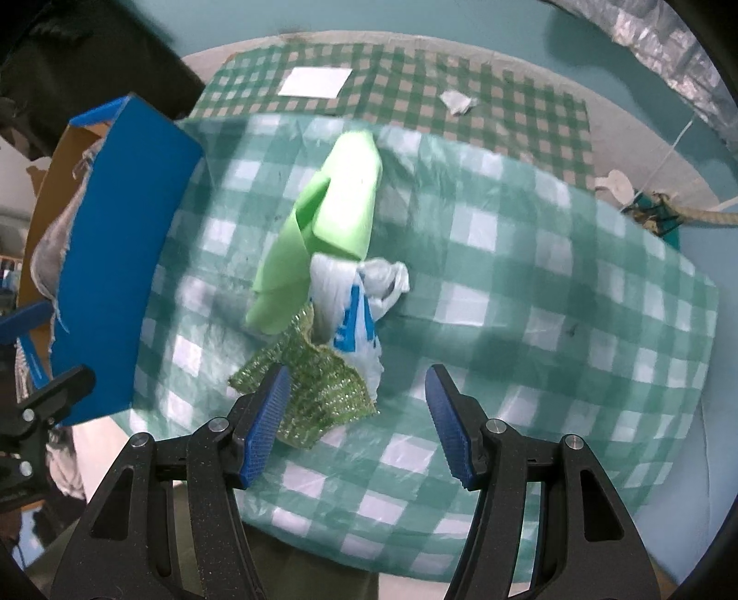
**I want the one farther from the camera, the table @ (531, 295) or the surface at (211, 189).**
It's the surface at (211, 189).

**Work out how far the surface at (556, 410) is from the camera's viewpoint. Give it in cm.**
Around 17.2 centimeters.

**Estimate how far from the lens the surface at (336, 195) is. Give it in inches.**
It's 6.6 inches away.

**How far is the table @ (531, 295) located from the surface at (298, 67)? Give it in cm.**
Approximately 85.4 centimeters.

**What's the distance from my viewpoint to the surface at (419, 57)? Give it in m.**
Looks like 0.530 meters.

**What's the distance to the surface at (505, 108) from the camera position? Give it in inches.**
20.0 inches, roughly.

